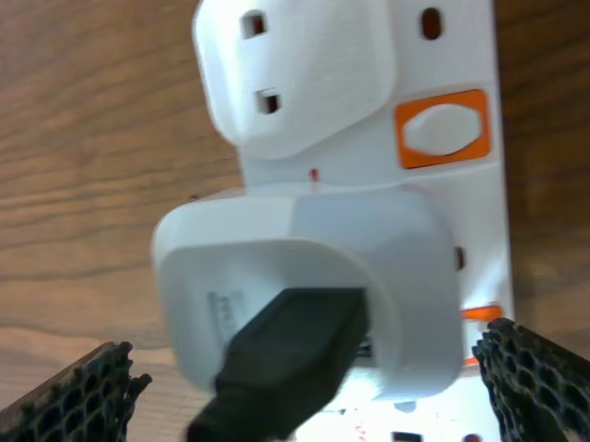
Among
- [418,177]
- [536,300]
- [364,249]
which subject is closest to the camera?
[364,249]

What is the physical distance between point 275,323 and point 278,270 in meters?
0.015

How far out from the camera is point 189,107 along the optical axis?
13.6cm

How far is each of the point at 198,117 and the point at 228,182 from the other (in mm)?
24

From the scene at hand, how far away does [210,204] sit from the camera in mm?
86

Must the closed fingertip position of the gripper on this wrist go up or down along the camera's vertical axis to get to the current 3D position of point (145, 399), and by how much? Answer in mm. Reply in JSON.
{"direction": "down", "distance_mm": 49}

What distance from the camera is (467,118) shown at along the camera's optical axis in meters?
0.092

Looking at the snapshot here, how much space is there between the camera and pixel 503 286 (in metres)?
0.101

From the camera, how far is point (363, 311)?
0.067 m

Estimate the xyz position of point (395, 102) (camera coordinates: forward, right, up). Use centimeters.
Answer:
(9.2, 2.3, 2.7)

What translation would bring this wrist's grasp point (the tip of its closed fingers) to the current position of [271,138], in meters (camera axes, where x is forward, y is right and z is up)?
(0.006, -0.005, 0.055)

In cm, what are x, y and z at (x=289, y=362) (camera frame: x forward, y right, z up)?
(5.0, -0.1, -1.8)

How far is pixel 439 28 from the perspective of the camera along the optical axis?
88 millimetres

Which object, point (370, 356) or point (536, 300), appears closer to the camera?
point (370, 356)

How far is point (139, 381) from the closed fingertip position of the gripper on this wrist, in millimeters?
117

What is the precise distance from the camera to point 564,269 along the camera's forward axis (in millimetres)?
113

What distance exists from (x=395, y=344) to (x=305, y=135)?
5.3cm

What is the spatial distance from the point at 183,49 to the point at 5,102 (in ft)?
0.298

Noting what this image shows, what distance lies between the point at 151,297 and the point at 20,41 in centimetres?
11.3

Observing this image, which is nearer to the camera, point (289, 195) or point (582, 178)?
point (289, 195)

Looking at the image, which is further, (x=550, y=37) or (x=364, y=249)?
(x=550, y=37)

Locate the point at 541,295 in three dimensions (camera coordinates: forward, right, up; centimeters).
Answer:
(11.6, 7.2, -2.2)

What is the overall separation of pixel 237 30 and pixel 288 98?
0.020m

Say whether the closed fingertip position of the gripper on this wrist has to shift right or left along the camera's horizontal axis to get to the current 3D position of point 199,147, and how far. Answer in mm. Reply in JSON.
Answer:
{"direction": "left", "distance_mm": 32}

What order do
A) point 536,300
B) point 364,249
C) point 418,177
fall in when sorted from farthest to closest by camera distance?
1. point 536,300
2. point 418,177
3. point 364,249

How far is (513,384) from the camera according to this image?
81mm

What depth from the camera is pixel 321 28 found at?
0.090m
